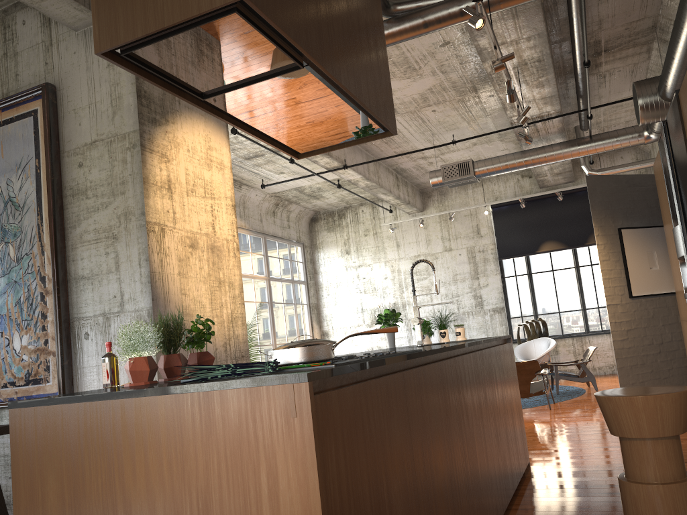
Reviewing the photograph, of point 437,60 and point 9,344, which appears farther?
point 437,60

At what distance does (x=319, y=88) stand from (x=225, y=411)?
162 centimetres

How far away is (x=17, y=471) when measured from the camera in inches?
85.0

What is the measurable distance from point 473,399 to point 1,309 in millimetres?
4800

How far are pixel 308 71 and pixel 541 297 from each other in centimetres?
1322

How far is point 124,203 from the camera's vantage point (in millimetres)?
5480

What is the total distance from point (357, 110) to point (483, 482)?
233 centimetres

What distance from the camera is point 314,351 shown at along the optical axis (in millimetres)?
2242

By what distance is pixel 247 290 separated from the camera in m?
13.9

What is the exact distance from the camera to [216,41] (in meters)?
2.27

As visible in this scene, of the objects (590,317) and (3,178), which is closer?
(3,178)

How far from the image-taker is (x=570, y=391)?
11261 mm

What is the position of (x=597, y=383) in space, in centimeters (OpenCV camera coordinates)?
(525, 220, 1229)

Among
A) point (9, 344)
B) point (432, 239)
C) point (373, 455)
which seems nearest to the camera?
point (373, 455)

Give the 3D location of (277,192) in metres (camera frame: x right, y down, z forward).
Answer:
(-1.63, -2.07, 14.67)

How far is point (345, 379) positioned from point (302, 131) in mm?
1685

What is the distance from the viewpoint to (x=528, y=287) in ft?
48.7

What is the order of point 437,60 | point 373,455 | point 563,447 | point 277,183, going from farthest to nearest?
1. point 277,183
2. point 437,60
3. point 563,447
4. point 373,455

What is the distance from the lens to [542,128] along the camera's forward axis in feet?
33.6

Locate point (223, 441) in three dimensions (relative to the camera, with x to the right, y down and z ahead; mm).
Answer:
(-367, 505, 1821)

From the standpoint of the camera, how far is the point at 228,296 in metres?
6.39

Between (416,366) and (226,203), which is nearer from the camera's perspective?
(416,366)

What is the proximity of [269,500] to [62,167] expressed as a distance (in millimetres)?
5100
